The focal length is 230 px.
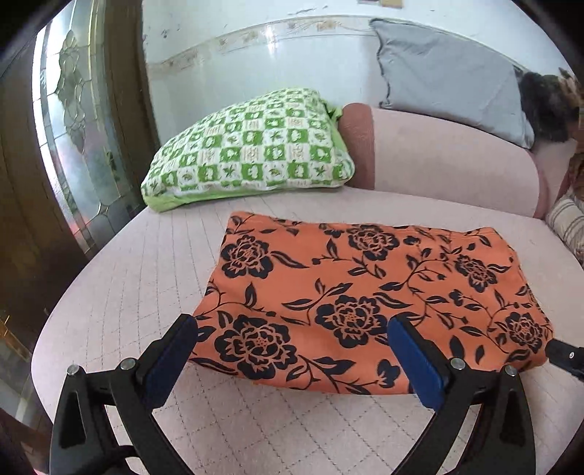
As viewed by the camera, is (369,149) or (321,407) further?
(369,149)

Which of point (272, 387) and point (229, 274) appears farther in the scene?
point (229, 274)

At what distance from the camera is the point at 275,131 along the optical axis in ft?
1.449

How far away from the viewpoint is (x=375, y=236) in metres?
0.310

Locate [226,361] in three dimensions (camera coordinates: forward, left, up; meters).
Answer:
(0.184, 0.059, -0.102)

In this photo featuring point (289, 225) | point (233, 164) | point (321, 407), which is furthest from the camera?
point (233, 164)

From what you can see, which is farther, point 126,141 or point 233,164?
point 126,141

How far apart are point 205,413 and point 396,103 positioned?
836 millimetres

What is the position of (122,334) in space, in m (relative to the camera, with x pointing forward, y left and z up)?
(0.229, 0.232, -0.115)

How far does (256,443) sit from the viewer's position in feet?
0.464

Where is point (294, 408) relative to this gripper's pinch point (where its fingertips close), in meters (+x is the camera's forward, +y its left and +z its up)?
(0.039, -0.003, -0.110)

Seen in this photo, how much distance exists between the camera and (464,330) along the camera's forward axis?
183 millimetres

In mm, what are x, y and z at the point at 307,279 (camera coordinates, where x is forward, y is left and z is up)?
(265, -19, -34)

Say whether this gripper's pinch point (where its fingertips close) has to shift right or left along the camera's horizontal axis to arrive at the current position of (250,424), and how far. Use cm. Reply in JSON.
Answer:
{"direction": "left", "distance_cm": 3.6}

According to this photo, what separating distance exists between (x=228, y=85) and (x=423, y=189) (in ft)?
2.815

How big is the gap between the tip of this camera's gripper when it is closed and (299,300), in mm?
118

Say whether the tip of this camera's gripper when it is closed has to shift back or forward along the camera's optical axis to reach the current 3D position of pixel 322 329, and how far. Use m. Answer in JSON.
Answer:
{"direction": "forward", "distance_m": 0.083}

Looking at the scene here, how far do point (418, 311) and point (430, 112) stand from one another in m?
0.649

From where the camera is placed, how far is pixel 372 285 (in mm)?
258

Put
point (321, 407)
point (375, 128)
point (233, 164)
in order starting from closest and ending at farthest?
1. point (321, 407)
2. point (233, 164)
3. point (375, 128)

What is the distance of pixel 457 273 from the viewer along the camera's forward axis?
9.88 inches

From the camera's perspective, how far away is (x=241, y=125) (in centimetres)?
44.9

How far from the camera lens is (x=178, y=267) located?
1.115ft

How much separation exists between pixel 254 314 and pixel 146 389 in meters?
0.175

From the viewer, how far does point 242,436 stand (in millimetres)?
145

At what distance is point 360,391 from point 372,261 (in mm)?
169

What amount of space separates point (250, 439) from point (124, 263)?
39.0 centimetres
